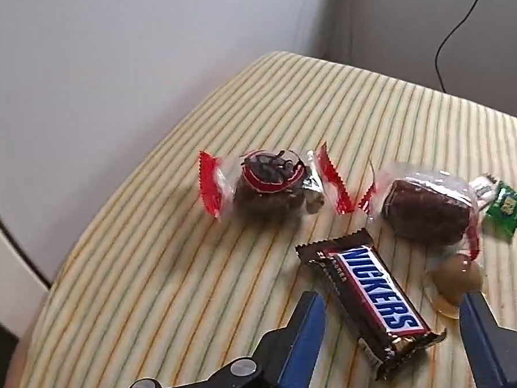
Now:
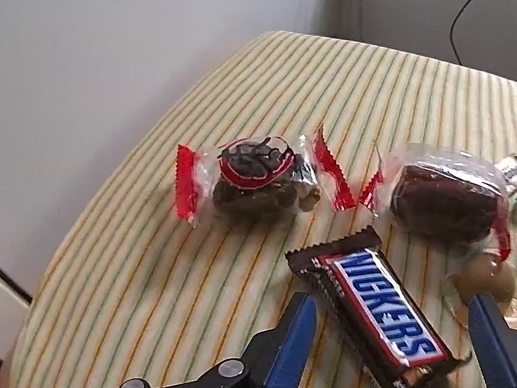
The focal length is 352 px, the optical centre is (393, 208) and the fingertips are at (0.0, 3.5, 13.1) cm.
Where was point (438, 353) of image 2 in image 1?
[420, 327]
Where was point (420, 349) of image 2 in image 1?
[405, 323]
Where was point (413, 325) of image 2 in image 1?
[400, 305]
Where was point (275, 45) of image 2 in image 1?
[278, 66]
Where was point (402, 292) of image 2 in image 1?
[392, 280]
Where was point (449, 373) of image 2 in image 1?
[429, 345]
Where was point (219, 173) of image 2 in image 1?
[238, 178]
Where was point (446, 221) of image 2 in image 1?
[428, 227]
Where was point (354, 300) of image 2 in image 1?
[354, 284]
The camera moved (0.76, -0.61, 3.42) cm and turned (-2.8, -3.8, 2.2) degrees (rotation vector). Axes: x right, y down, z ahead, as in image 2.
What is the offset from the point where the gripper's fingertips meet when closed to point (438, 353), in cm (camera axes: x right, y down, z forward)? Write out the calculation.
Same point in image 1: (420, 327)
Lens distortion: small
With the camera's turn undone = (420, 327) rotated by (2.8, 3.8, -2.2) degrees = (447, 307)
Disparity in y = 307 - 353 = -46 px
Pixels from centre = 307 - 208 = 99 px
Depth = (focal length * move down - pixels from centre * move ahead) / disparity = (352 * (-0.61) - 99 * 3.42) / (-46) = (-214.72 - 338.58) / (-46) = -553.3 / (-46) = 12.0 cm
Right of the camera ~ 1.7 cm
Down from the camera ~ 5.3 cm
From the fingertips = (right, down, depth) - fingertips = (1.7, 5.3, 12.0) - (0.0, 3.5, 13.1) = (1.7, 1.8, -1.1) cm
Between the fingers? maybe
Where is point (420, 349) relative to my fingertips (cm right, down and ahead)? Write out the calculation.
Same point in image 1: (405, 323)
Lens distortion: too large to triangulate
Depth ~ 11.2 cm
Right of the camera ~ 0.9 cm
Down from the camera ~ 4.8 cm
From the fingertips = (right, down, depth) - fingertips = (0.9, 4.8, 11.2) - (0.0, 3.5, 13.1) = (0.9, 1.3, -1.9) cm
Between the fingers? yes
